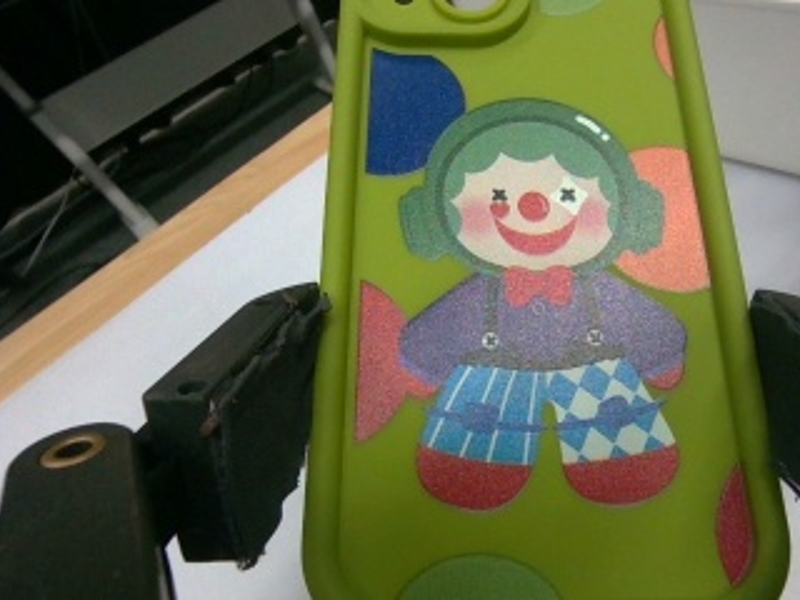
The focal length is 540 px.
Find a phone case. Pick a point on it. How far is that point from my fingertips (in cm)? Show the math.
Where the fingertips would meet: pixel (528, 336), depth ≈ 11.4 cm
Phone case: pixel (538, 456), depth ≈ 8.2 cm
Forward = object depth - fingertip depth = 8.2 - 11.4 = -3.2 cm
Right of the fingertips ≈ -0.1 cm
Down from the fingertips ≈ 1.6 cm
Distance = sqrt(forward^2 + right^2 + down^2) = sqrt((-3.2)^2 + (-0.1)^2 + 1.6^2) = 3.6 cm
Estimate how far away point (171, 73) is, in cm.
147.0
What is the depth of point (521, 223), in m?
0.09
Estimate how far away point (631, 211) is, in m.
0.09
